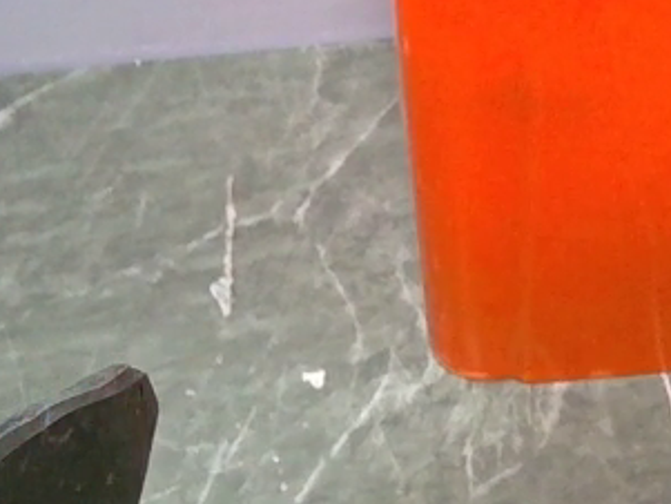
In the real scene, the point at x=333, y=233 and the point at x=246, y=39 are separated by 18.5 cm, point to point.
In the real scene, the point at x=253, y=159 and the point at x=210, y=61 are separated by 10.3 cm, point to point.
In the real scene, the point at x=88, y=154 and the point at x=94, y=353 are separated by 15.2 cm, point to point.
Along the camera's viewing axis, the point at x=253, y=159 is 61.1 cm out.
